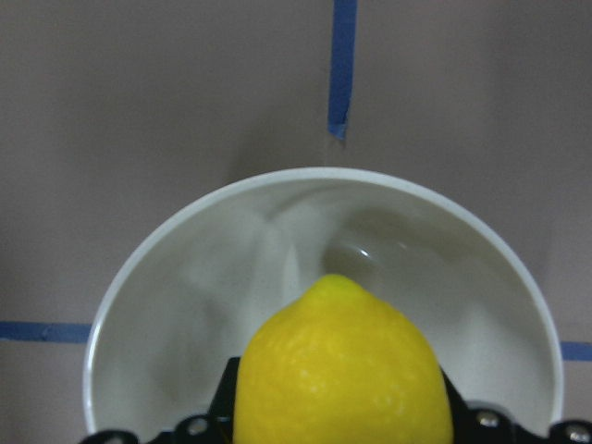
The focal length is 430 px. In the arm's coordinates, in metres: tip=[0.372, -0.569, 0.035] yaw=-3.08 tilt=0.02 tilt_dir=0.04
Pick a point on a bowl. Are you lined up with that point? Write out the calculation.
Bowl: pixel (245, 277)
Where the gripper would land: (329, 376)
Gap right in the image ≈ -0.035 m
Gap up in the image ≈ 0.030 m
Image right, in the arm's axes = (cos(yaw), sin(yaw)) = (cos(-3.08), sin(-3.08)) = (-0.998, -0.062)
Image up, in the arm's axes = (-sin(yaw), cos(yaw)) = (0.062, -0.998)
Move = gap right * image right + gap up * image up = -0.035 * (-0.998, -0.062) + 0.030 * (0.062, -0.998) = (0.037, -0.028) m
Goal = tip + move = (0.372, -0.569) + (0.037, -0.028) = (0.409, -0.597) m
Length of the move = sqrt(0.037^2 + (-0.028)^2) = 0.046 m
Lined up (within 0.02 m)? 0.046 >= 0.02, so no
